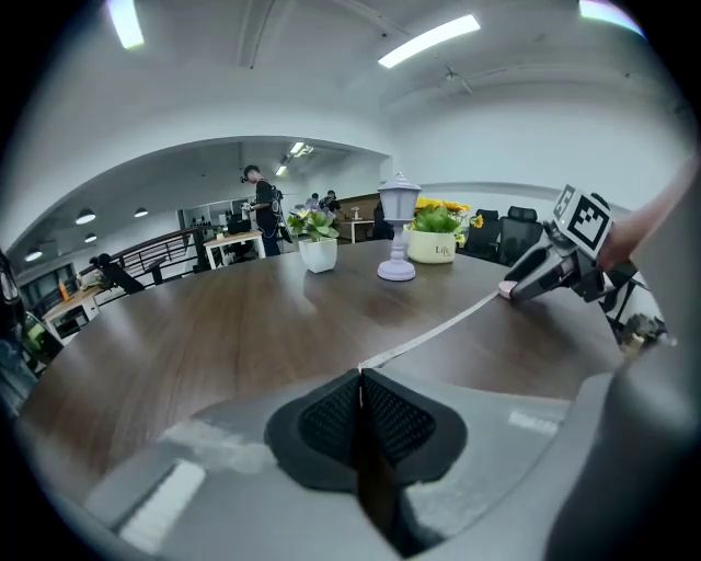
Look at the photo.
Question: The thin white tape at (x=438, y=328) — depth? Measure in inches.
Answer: roughly 6.8 in

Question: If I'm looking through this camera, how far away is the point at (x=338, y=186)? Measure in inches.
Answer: roughly 184.6 in

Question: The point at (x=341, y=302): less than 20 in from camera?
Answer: yes

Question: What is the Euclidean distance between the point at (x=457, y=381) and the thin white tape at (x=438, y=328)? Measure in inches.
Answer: roughly 2.8 in

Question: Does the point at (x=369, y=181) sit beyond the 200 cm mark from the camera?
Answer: yes

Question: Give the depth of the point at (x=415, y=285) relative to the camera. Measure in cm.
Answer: roughly 28.1 cm

